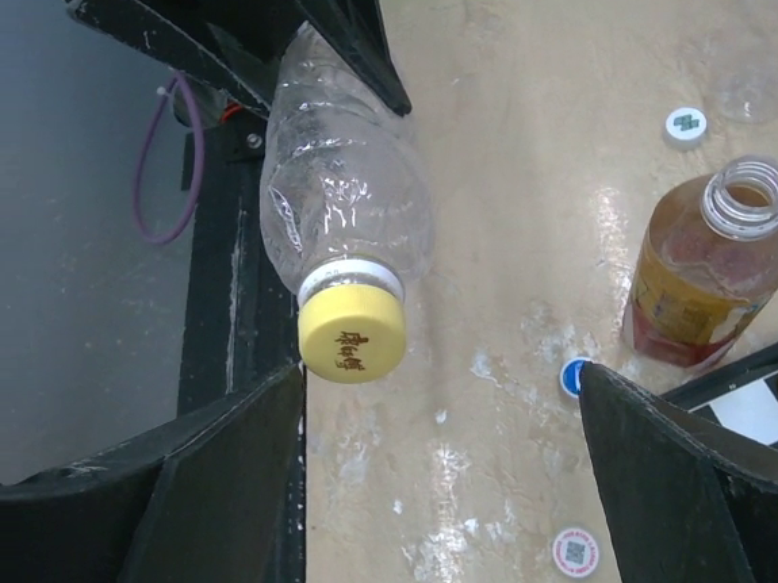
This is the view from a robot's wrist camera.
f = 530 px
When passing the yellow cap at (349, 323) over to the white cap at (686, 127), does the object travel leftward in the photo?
no

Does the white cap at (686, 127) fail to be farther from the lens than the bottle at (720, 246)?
no

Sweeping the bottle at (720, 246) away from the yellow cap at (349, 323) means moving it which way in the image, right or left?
right

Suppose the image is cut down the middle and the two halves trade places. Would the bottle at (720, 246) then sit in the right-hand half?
no

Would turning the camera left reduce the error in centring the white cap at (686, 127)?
no

